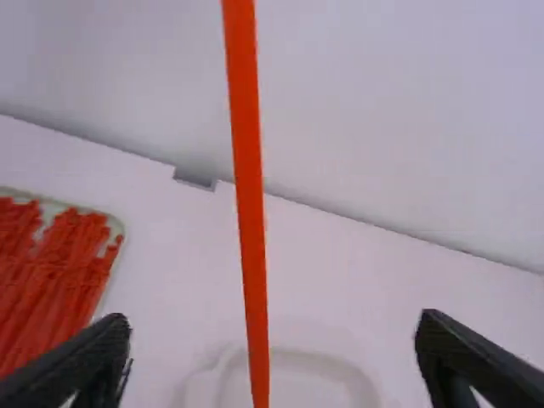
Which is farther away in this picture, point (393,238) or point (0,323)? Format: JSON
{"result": "point (393,238)"}

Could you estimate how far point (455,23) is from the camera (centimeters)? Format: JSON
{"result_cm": 39.2}

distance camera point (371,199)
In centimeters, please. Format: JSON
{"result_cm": 59.4}

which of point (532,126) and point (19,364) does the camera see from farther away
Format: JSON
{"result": "point (532,126)"}

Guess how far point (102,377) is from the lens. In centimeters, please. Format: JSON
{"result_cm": 8.2}

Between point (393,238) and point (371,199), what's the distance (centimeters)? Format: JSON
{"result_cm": 8.7}

